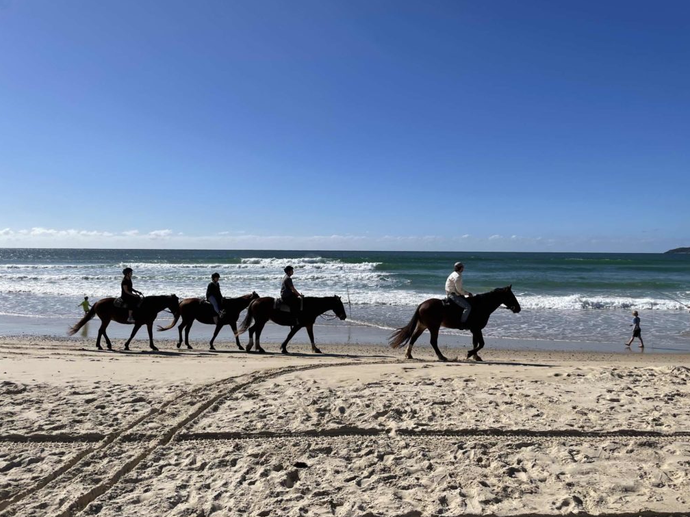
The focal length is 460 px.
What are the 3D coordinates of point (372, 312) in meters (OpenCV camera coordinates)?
(1.16, 2.26, 19.03)

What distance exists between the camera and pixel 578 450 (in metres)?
4.40

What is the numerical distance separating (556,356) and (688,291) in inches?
952

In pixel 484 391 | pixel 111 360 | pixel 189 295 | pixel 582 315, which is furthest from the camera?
pixel 189 295

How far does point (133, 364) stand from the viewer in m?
8.47

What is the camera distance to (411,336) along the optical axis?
10.6 meters

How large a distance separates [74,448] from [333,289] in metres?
24.9

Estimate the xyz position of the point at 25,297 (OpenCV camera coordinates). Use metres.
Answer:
(-16.15, 2.01, 23.08)

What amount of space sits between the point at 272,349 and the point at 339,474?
26.4 feet

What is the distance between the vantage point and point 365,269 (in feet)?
157

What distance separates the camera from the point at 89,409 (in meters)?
5.49

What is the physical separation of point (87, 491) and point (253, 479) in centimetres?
133

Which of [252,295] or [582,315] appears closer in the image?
[252,295]

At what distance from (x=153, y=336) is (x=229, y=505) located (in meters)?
11.4

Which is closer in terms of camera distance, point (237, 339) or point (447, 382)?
point (447, 382)

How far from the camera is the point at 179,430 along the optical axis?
4912 millimetres

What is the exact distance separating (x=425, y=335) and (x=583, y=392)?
26.2 ft

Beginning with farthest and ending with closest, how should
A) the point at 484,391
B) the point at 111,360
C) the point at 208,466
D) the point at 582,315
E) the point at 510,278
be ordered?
the point at 510,278, the point at 582,315, the point at 111,360, the point at 484,391, the point at 208,466

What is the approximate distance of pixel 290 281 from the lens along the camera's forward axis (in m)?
11.2

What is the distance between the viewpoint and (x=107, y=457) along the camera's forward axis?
431 centimetres

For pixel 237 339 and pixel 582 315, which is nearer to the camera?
pixel 237 339

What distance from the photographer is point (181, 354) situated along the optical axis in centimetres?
1064

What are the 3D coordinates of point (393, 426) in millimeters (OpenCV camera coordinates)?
(534, 1837, 4956)
